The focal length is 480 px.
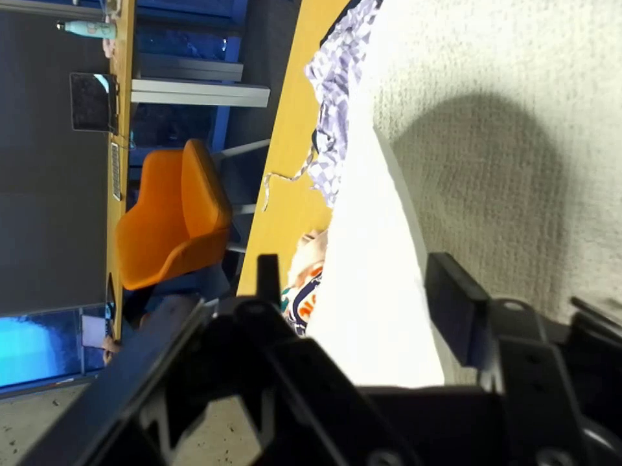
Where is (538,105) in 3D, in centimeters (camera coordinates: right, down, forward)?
(11.2, -6.3, 24.5)

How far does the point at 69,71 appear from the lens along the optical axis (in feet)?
8.587

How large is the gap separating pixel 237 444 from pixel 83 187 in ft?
8.375

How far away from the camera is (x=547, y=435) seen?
0.075m

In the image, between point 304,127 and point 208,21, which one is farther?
point 208,21

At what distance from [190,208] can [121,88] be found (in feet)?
2.267

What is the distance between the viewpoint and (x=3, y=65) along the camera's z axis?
2449 millimetres

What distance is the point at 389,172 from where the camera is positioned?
34.4 cm

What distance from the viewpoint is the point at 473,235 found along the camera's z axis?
288mm

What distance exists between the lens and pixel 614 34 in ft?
0.698

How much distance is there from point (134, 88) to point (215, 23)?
0.877m

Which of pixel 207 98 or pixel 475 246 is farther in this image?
pixel 207 98

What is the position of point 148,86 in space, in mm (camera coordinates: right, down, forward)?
(-822, -741, 2341)

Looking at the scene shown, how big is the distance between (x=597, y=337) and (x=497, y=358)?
3.5 centimetres

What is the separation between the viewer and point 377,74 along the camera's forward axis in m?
0.348

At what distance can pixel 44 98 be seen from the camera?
2629 mm

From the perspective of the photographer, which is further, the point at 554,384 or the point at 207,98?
the point at 207,98

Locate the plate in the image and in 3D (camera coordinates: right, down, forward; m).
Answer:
[378,304], at (0.052, 0.056, 0.376)
